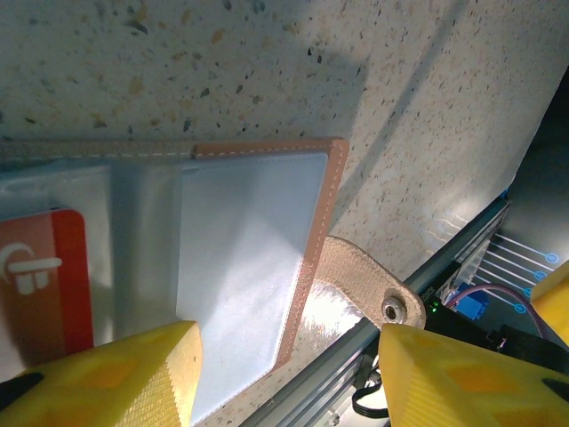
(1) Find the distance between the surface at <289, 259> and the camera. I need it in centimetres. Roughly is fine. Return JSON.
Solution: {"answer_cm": 12}
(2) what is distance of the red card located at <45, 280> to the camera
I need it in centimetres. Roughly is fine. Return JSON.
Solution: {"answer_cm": 6}
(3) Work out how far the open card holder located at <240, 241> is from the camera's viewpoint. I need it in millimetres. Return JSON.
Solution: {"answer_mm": 101}
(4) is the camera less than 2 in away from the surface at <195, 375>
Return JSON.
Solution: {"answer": false}
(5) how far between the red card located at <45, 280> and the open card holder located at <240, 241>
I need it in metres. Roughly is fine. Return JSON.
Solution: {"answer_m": 0.05}
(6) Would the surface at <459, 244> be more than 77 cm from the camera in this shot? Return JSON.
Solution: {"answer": false}
